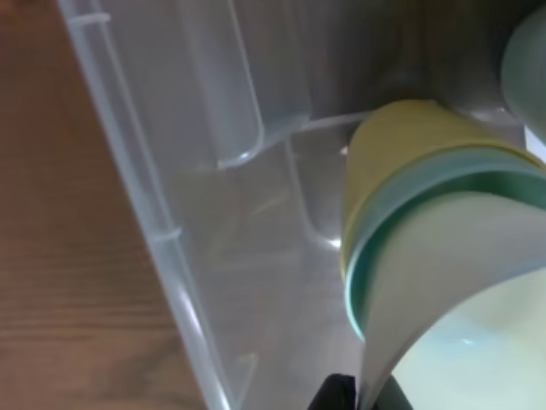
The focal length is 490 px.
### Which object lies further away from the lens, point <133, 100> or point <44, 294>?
Point <44, 294>.

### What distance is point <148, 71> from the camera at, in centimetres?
25.1 cm.

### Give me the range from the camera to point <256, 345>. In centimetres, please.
29.5 cm.

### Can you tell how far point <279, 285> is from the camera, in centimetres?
27.9 cm.

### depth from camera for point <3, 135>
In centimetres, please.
27.3 cm.

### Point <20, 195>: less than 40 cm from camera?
Yes.

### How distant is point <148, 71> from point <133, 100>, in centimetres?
1.7 cm.

